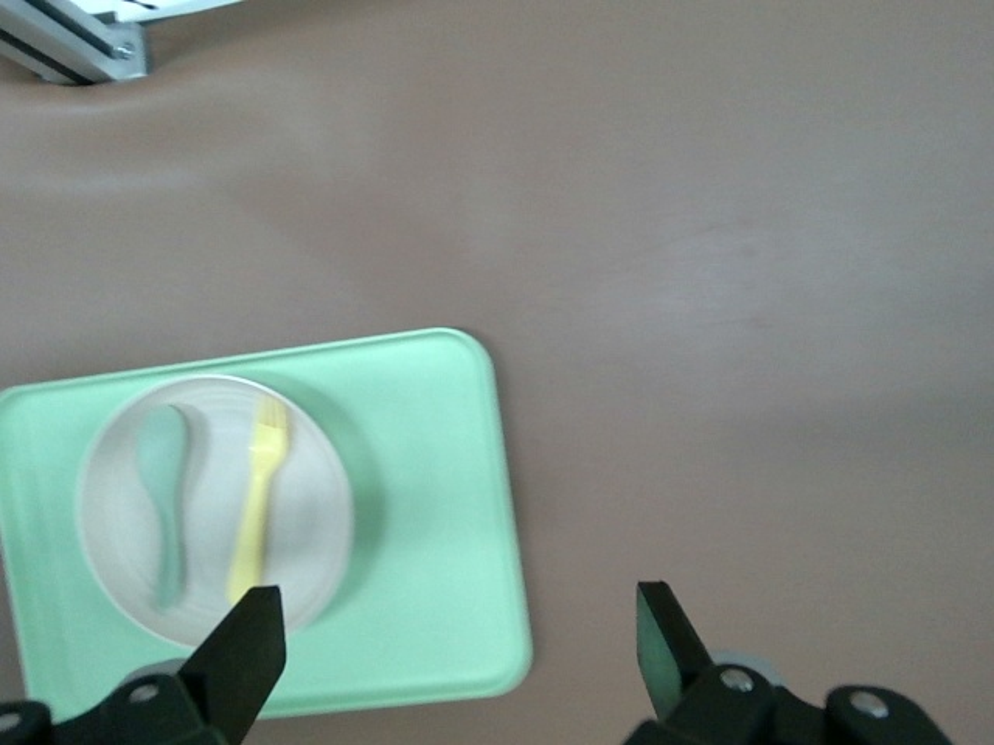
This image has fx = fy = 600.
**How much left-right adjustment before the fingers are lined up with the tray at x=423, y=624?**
left by 4.3 cm

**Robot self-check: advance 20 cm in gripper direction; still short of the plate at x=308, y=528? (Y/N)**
Y

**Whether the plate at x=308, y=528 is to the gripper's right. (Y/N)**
N

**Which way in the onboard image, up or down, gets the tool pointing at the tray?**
down

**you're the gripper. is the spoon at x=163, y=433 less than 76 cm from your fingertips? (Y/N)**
Y

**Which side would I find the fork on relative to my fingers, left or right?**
left

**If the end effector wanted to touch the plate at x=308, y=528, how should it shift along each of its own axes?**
left by 12.6 cm, down by 8.2 cm, forward by 26.2 cm

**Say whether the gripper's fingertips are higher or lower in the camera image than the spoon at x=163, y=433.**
lower

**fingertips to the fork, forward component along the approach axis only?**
approx. 26.4 cm

